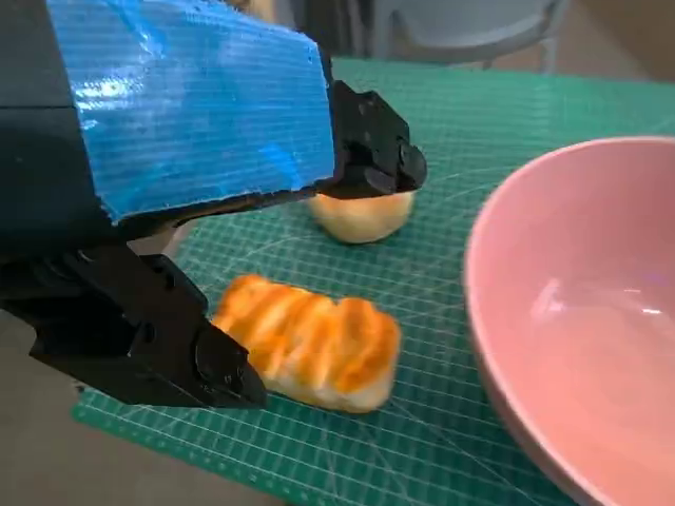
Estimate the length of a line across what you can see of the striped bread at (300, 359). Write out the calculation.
Real size ~ 6.0 cm
Edge pixels: (292, 399), (315, 294)
Apparent size = sqrt((315 - 292)**2 + (399 - 294)**2) = 107 px
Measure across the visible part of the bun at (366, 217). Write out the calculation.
Real size ~ 6.8 cm
Edge pixels: (315, 220), (409, 216)
Apparent size = sqrt((409 - 315)**2 + (220 - 216)**2) = 94 px
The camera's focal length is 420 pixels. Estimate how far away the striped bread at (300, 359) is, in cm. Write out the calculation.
Distance = focal length * real size / apparent size = 420 * 6.0 / 107 = 23.6 cm
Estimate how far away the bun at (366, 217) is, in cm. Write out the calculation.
Distance = focal length * real size / apparent size = 420 * 6.8 / 94 = 30.4 cm
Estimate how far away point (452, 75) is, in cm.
43.0
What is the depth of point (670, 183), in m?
0.22
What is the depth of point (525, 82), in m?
0.41
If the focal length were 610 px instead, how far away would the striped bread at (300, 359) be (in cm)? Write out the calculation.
Distance = focal length * real size / apparent size = 610 * 6.0 / 107 = 34.2 cm
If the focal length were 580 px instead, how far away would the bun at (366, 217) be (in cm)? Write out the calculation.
Distance = focal length * real size / apparent size = 580 * 6.8 / 94 = 42.0 cm
